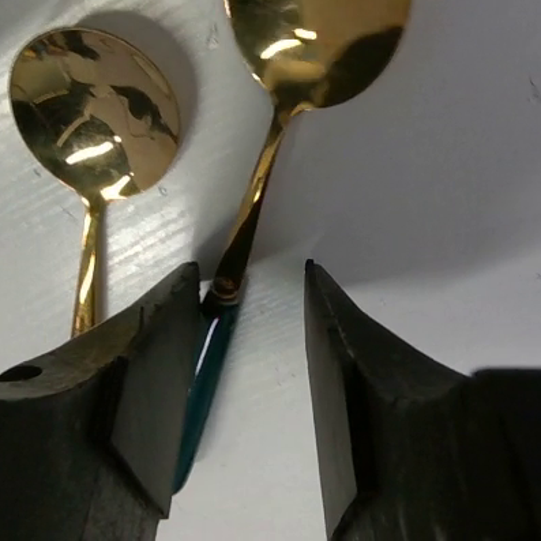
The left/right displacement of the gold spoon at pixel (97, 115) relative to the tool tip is 3 cm left.
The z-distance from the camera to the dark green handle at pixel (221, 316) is 15 cm.
